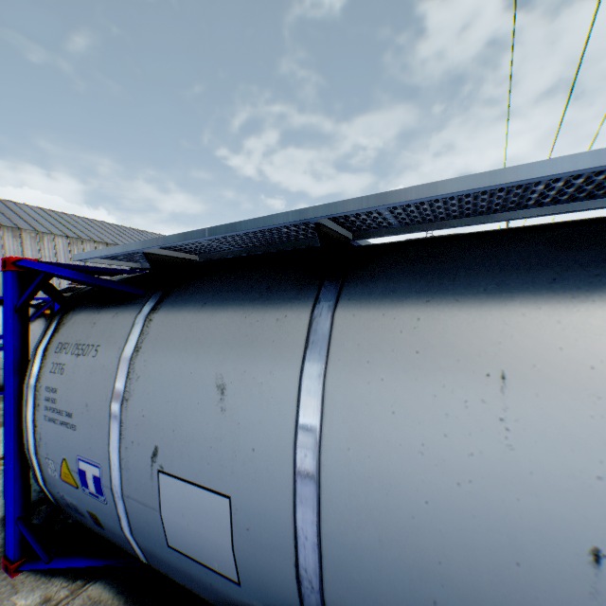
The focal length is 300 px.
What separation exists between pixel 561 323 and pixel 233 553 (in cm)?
190

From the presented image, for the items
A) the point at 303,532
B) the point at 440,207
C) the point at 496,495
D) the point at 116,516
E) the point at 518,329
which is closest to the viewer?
the point at 496,495

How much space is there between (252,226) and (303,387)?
921 mm

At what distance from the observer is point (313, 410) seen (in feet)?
4.68

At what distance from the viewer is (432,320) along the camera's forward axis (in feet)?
4.33

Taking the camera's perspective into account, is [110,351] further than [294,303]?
Yes

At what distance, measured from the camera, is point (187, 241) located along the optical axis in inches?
79.1

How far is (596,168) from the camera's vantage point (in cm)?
103

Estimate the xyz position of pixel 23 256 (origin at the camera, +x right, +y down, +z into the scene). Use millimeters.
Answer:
(-28973, -4853, 31375)

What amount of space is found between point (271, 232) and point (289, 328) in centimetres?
68

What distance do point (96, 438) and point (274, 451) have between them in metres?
1.60

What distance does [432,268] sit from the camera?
4.90 feet

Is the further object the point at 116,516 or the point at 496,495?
the point at 116,516

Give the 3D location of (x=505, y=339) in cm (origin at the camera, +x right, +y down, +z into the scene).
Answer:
(78, 14, 117)

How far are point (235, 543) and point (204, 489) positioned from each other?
0.32 metres

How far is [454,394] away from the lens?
3.84 feet

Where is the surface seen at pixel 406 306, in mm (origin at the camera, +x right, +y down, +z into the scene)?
(482, 15, 1408)

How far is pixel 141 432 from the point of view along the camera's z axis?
1.99m

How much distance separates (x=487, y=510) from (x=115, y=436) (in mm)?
2241

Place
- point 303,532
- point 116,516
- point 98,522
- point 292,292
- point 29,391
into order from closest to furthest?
point 303,532, point 292,292, point 116,516, point 98,522, point 29,391

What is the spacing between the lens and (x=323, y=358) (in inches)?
58.4

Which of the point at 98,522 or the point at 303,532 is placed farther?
the point at 98,522

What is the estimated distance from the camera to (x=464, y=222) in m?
1.73
